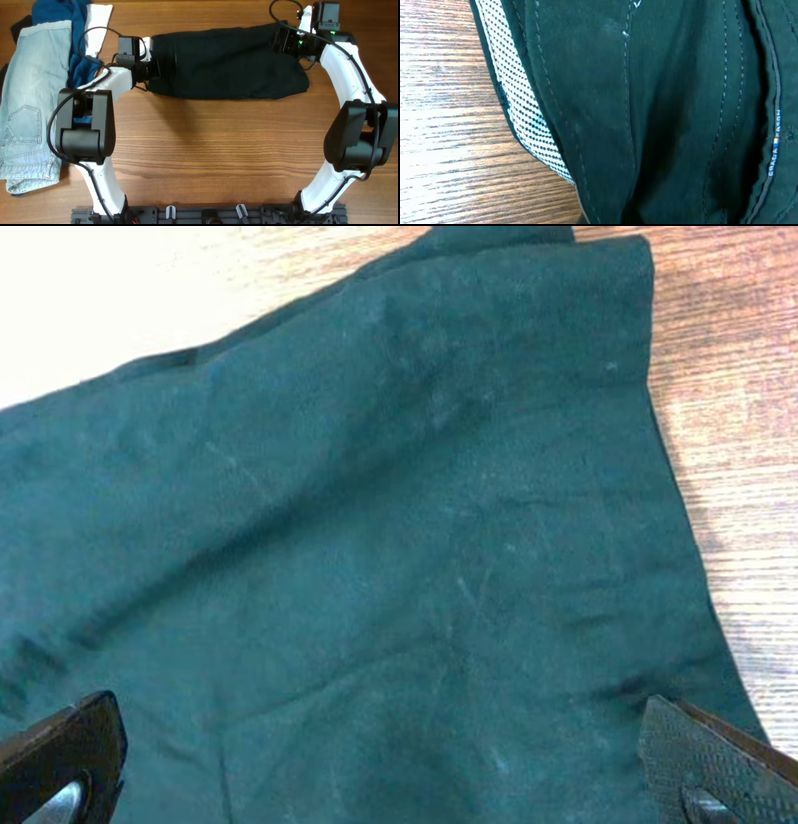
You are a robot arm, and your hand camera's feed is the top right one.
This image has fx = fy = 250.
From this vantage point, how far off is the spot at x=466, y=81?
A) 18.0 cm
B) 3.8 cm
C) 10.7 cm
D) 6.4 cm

C

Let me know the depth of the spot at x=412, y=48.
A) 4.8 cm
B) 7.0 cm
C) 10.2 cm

C

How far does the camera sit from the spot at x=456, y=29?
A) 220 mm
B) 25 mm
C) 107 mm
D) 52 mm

C

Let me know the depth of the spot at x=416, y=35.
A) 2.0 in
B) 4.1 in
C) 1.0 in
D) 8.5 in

B

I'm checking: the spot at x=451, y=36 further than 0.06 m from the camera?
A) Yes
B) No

A

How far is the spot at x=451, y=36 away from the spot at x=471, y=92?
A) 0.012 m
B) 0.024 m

B

